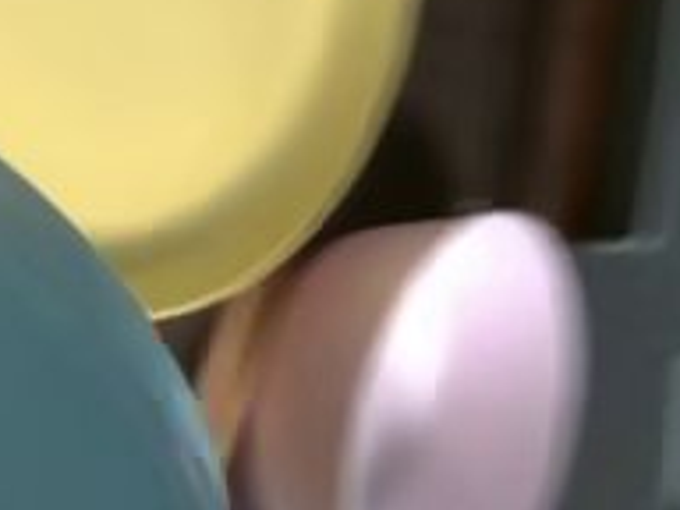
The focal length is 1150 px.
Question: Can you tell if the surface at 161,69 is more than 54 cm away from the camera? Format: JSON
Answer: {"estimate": false}

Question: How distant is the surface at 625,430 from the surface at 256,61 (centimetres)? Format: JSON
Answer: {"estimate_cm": 23.5}

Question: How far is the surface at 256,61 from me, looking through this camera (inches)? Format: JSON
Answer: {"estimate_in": 11.8}

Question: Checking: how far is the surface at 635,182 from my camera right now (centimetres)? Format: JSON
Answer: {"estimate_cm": 46.0}

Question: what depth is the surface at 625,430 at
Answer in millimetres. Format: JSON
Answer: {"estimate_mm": 456}

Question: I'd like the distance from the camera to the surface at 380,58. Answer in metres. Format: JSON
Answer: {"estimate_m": 0.316}

